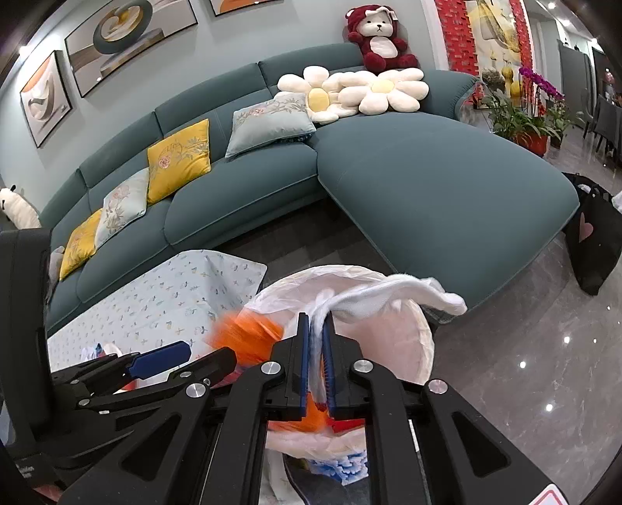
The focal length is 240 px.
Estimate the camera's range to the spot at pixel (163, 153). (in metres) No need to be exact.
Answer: Roughly 1.00 m.
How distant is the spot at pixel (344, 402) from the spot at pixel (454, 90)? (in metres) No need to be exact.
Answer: Roughly 1.37 m.
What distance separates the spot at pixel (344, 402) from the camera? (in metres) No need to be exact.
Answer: Roughly 0.07 m.
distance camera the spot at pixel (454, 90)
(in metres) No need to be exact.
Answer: Roughly 0.82 m.
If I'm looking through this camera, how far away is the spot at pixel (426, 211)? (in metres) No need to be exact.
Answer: Roughly 0.46 m.
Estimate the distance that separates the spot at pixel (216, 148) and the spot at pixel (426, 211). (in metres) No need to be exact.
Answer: Roughly 1.13 m.
